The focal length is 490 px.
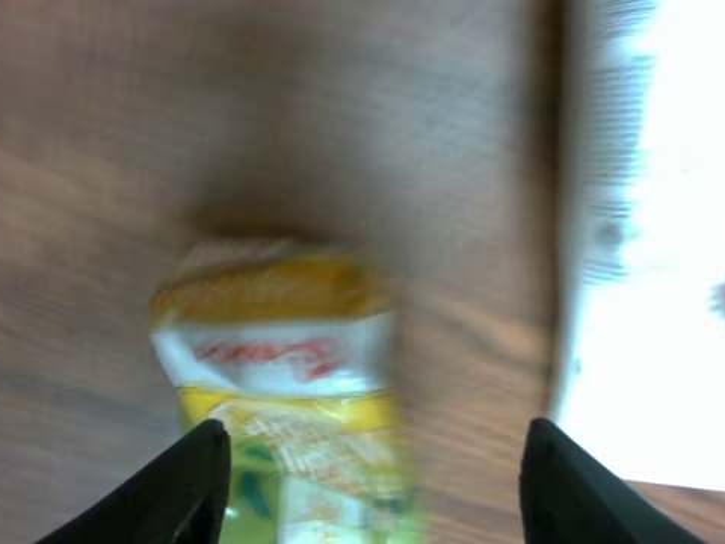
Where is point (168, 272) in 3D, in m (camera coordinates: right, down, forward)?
(-0.059, 0.000, 0.150)

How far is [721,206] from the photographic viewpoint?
12.4 centimetres

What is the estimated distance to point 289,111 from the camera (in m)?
0.140

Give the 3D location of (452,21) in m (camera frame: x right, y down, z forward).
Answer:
(0.025, -0.070, 0.137)

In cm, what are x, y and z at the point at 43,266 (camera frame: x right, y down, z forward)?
(-9.5, -0.2, 14.7)

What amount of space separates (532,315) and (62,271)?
14.9cm

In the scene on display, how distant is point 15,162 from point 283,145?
7.5 centimetres

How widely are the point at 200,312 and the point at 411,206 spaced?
71mm

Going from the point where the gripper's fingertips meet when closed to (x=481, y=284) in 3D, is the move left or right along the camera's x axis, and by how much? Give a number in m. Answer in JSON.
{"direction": "right", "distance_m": 0.039}

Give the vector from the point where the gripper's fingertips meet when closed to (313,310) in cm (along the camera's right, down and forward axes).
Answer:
(-1.1, -2.5, 1.4)

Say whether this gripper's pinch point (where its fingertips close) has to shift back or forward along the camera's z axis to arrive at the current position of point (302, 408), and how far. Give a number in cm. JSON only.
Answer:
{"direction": "forward", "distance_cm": 2.1}

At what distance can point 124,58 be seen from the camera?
133mm

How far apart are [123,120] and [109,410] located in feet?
0.305

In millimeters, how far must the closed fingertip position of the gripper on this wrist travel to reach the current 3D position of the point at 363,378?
21

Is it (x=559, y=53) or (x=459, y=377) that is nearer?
(x=559, y=53)

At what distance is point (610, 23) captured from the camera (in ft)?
0.362

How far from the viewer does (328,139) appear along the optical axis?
143 millimetres

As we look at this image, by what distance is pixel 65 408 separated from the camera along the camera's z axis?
16.0 centimetres

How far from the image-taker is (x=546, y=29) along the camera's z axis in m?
0.139

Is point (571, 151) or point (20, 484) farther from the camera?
point (20, 484)

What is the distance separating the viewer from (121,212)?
0.144 metres

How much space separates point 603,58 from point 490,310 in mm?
81

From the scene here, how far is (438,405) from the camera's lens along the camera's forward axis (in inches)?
6.75

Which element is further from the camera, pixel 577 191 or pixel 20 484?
pixel 20 484

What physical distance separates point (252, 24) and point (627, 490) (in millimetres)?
135
